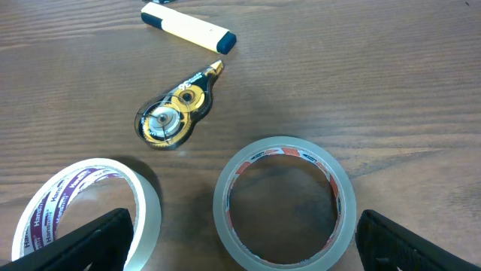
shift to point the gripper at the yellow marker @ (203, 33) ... Left 0.04m, up 0.06m.
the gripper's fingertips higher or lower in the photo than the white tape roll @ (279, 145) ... Lower.
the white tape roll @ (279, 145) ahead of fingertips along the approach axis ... 0.09m.
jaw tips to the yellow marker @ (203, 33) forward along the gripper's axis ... 0.19m.
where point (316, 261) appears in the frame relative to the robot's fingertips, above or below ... Below.
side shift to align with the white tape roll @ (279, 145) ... Right 0.03m.
